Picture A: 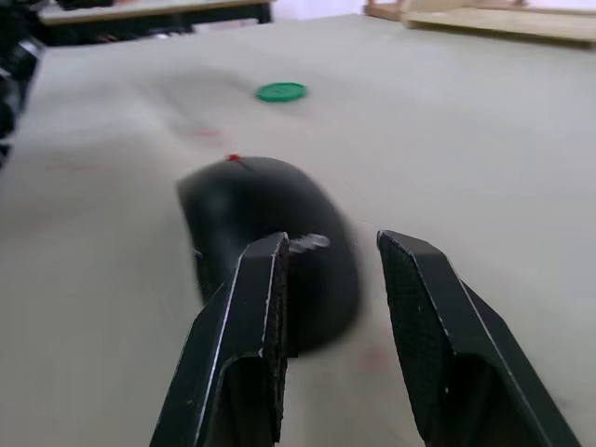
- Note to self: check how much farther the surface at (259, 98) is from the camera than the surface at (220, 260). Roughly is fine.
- approx. 8 in
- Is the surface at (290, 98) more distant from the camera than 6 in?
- yes
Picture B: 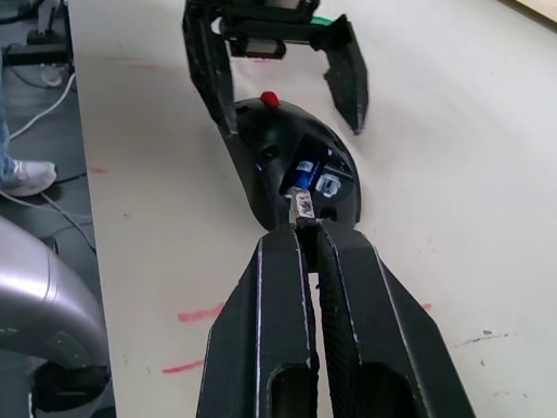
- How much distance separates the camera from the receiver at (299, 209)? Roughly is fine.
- approx. 4 in
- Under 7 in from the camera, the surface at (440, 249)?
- no
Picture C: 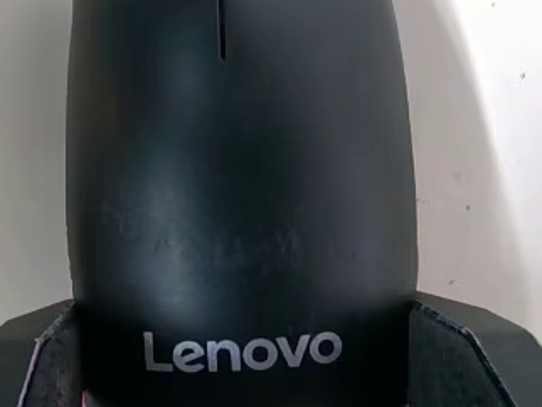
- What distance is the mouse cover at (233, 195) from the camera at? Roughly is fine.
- approx. 3 in
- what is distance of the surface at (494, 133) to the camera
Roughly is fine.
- approx. 6 in
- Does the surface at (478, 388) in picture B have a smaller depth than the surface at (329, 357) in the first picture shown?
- no
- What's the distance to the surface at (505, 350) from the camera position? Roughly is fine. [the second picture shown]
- approx. 8 in
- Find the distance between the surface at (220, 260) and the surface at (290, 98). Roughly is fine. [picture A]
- approx. 10 in
